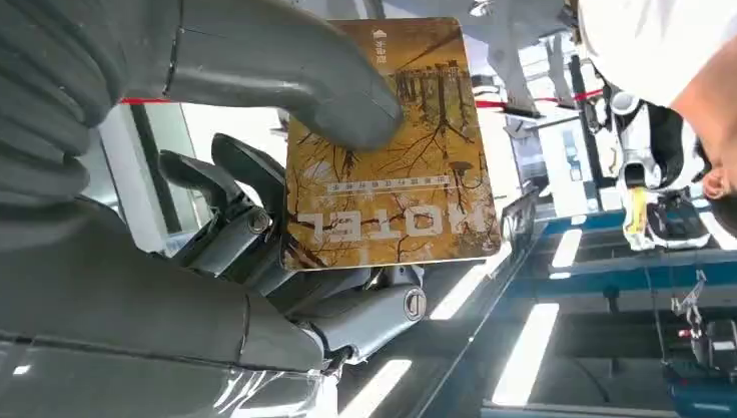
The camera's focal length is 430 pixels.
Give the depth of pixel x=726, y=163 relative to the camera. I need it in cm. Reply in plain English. Somewhere near 59.5 cm.
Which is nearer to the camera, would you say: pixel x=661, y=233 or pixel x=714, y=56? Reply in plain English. Pixel x=714, y=56, by the look of it.
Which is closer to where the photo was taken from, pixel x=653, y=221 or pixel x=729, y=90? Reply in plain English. Pixel x=729, y=90, I think.
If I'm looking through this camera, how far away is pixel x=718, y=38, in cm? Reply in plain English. Roughly 59.8 cm.
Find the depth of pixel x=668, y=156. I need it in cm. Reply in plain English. Depth: 154.4 cm.
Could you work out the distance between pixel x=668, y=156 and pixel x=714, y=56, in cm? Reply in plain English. Straight line: 109.2 cm.
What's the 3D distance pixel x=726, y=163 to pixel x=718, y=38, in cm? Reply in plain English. About 18.2 cm.
